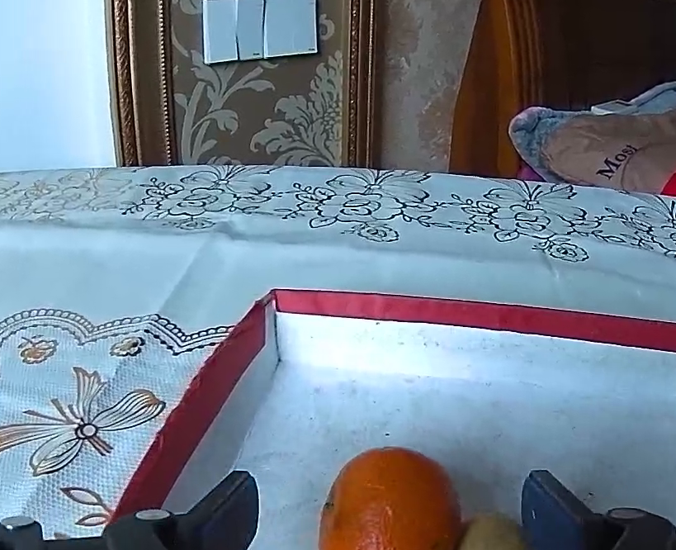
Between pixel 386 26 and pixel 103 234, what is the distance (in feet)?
2.483

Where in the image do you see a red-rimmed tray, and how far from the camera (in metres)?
(563, 320), 0.242 metres

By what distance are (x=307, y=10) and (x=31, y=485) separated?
0.790 metres

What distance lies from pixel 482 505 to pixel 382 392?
68 millimetres

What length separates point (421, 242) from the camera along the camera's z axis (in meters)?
0.385

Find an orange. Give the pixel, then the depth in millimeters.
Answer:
(390, 523), 146 millimeters

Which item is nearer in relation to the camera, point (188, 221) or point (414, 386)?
point (414, 386)

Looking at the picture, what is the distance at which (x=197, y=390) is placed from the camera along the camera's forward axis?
199 millimetres

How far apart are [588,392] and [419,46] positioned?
3.055 feet

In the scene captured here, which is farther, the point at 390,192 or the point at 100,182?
the point at 100,182

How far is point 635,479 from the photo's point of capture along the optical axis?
197 millimetres

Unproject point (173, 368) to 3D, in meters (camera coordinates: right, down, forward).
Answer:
(-0.073, 0.040, 0.267)

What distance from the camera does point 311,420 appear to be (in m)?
0.232

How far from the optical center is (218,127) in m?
0.839

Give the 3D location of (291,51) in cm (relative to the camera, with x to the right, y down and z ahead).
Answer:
(-7.0, -32.3, 85.4)

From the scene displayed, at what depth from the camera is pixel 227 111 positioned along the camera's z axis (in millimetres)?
837

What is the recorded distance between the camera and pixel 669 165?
880mm

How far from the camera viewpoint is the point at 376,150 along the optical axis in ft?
3.543

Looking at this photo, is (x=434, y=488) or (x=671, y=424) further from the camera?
(x=671, y=424)
